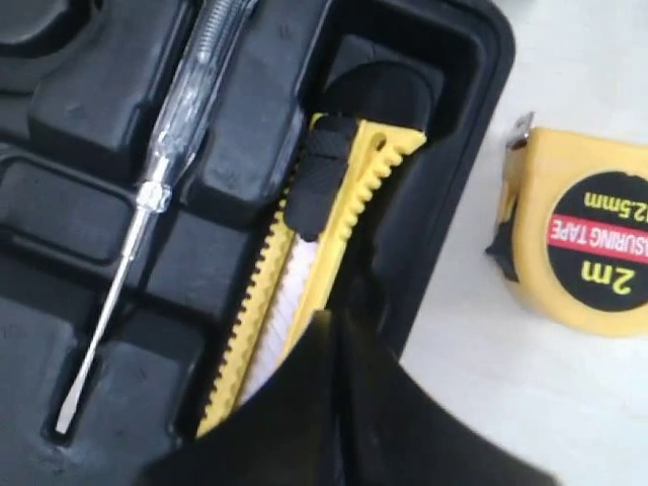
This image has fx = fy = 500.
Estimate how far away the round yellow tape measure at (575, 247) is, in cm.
14.4
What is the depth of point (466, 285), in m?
0.167
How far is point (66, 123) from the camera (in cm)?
13.9
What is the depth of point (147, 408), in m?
0.140
